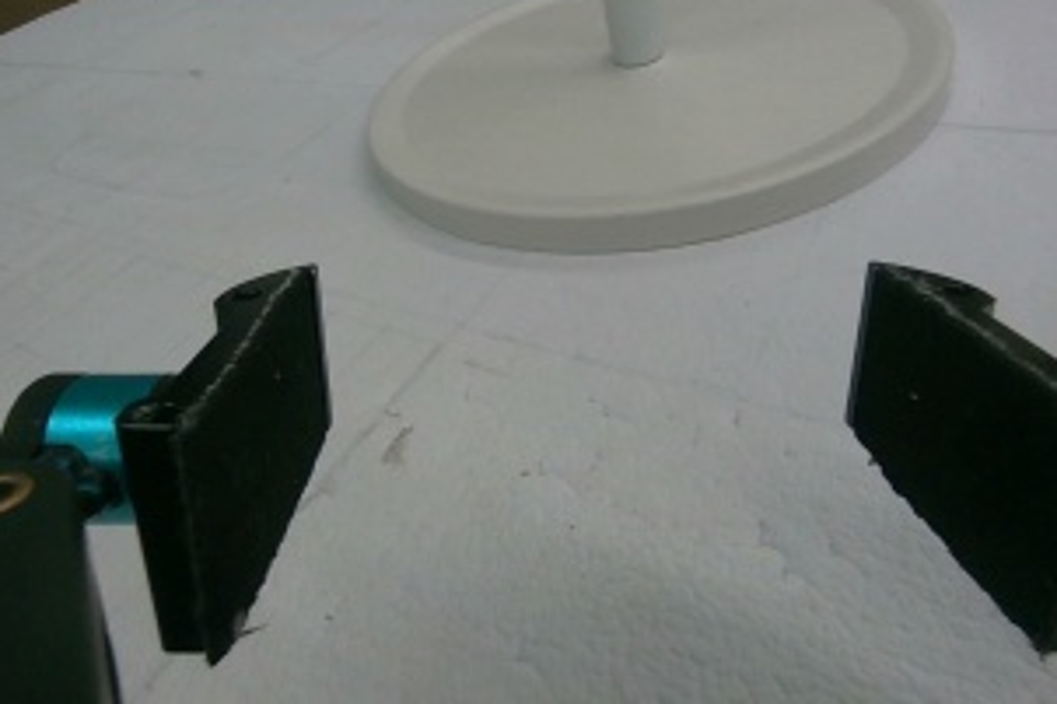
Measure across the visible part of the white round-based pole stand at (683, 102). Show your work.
Actual size: about 18.5 cm
Opposite edges: (372, 155), (949, 58)
Size in the image = sqrt((949 - 372)^2 + (155 - 58)^2) = 585 px
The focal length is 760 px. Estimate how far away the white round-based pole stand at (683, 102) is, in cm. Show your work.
Distance from the camera = focal length * actual size / size in the image = 760 * 18.5 / 585 = 24.0 cm
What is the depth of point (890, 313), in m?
0.09
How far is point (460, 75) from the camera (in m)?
0.30
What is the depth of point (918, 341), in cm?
8.3
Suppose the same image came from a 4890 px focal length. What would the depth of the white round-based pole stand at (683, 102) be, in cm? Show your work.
Distance from the camera = focal length * actual size / size in the image = 4890 * 18.5 / 585 = 154.6 cm
